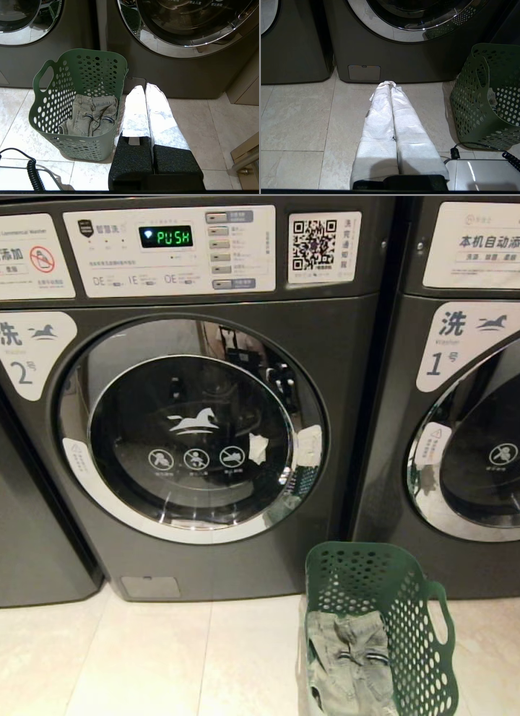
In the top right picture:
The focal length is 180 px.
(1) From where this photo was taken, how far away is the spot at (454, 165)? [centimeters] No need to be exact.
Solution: about 52 cm
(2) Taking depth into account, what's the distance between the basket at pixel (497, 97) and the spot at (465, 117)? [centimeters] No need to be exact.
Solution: about 28 cm
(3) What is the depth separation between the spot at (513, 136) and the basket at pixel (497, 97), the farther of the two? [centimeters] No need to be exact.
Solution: about 29 cm
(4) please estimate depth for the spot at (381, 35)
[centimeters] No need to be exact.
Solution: about 70 cm
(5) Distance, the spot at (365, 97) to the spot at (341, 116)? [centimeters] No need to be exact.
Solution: about 16 cm
